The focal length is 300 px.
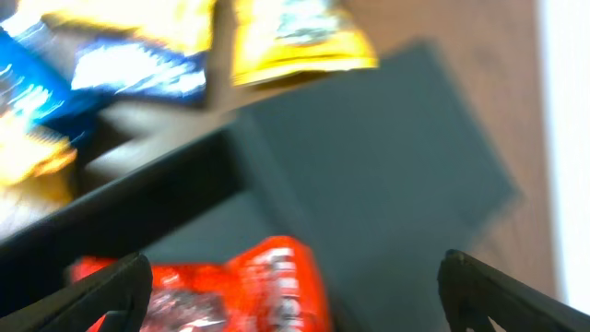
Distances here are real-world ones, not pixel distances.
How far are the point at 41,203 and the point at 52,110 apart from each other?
6.9 centimetres

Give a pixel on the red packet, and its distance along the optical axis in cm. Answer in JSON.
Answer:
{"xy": [250, 288], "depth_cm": 19.1}

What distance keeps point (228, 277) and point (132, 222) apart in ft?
0.291

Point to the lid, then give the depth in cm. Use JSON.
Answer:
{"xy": [392, 152], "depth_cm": 28.2}

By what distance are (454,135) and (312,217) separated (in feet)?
0.581

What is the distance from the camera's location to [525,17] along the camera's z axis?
0.360m

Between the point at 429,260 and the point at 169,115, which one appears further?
the point at 429,260

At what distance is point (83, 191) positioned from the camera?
0.716 ft

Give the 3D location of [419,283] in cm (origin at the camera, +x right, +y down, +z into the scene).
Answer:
(11.4, 10.6, 26.6)

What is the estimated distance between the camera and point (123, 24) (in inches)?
8.75

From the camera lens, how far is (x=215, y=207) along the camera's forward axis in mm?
239

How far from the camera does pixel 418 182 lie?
0.936ft

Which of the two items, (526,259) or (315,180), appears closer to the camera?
(315,180)

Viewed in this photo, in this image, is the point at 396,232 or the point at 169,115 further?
the point at 396,232

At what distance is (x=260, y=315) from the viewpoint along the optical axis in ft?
0.622

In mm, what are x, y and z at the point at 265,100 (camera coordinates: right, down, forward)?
(-24, -56, 259)

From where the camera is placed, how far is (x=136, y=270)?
0.289 feet

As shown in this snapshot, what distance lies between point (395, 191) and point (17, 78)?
0.296m

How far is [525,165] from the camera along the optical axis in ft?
1.082
